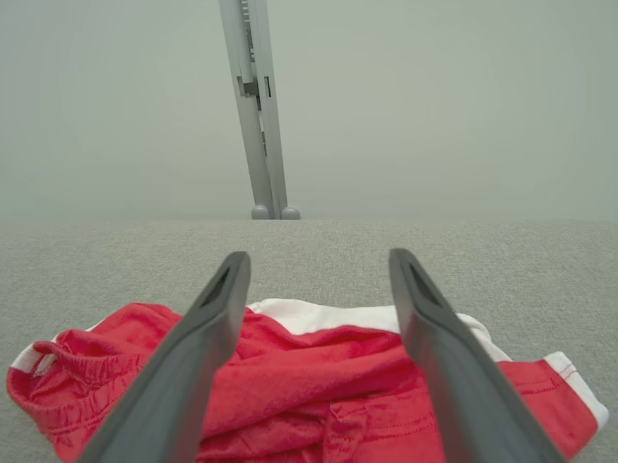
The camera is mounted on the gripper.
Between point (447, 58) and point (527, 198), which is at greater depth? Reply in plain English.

Depth comparison of point (447, 58) and point (527, 198): the farther is point (527, 198).

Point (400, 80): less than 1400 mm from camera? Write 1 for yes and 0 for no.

1

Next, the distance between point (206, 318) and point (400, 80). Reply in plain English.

The segment joining point (206, 318) and point (400, 80) has a length of 609 mm.

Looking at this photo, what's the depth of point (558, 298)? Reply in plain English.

The image puts point (558, 298) at a depth of 283 mm.

